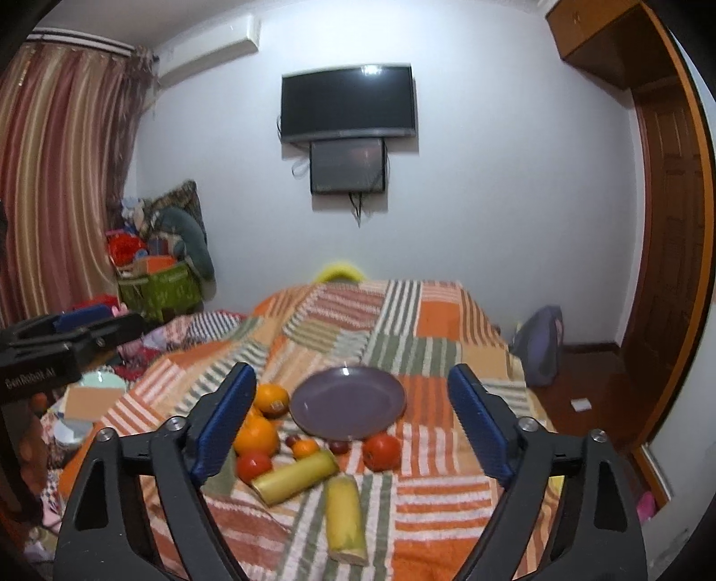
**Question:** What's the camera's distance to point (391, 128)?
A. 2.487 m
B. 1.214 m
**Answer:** B.

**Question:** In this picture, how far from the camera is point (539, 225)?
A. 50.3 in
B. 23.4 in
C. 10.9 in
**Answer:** A.

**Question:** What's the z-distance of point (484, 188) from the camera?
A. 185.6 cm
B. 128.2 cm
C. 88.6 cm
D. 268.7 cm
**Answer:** B.

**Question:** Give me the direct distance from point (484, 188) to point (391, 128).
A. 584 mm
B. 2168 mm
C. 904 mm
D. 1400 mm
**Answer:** A.

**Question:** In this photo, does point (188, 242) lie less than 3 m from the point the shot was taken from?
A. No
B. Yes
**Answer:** B.

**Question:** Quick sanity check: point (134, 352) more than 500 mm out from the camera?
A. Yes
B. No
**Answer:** A.

